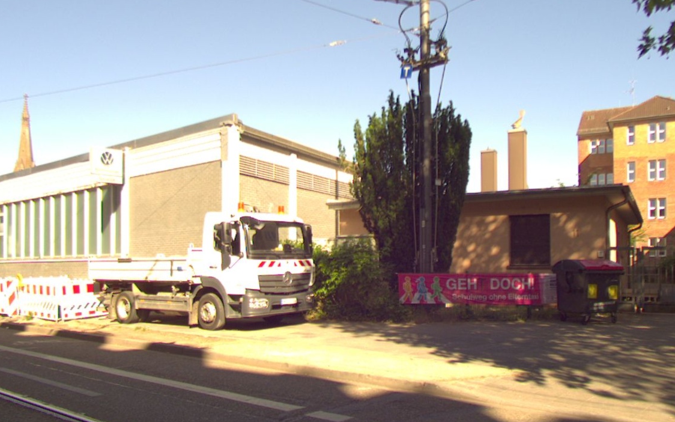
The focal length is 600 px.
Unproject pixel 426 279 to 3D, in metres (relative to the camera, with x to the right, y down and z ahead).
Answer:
(2.11, 1.58, 14.13)

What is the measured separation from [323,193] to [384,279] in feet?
29.8

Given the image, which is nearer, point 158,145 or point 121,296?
point 121,296

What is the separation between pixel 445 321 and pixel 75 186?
17.5m

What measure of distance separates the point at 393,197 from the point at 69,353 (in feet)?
26.4

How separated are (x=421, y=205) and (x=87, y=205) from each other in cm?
1544

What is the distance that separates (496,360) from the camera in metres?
9.16

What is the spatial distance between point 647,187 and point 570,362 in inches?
2663

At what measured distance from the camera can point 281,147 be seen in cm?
2027

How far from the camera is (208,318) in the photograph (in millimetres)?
13156

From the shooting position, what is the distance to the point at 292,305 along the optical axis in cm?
1363

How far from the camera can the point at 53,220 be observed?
2610cm

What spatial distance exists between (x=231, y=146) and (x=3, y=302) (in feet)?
27.2

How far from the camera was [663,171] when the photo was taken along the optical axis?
7306 centimetres

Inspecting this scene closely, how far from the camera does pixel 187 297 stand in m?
13.8

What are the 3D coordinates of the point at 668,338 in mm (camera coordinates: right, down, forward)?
(6496, 2437, 11696)

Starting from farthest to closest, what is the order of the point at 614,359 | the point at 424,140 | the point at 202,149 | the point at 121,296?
the point at 202,149 > the point at 121,296 > the point at 424,140 > the point at 614,359

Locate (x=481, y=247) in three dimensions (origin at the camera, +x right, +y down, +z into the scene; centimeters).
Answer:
(436, 108, 1819)

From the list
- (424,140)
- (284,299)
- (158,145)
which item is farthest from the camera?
(158,145)

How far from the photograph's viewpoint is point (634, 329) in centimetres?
1329

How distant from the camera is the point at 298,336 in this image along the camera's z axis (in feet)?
41.8

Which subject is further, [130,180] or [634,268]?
[130,180]

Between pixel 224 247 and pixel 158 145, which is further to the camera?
pixel 158 145
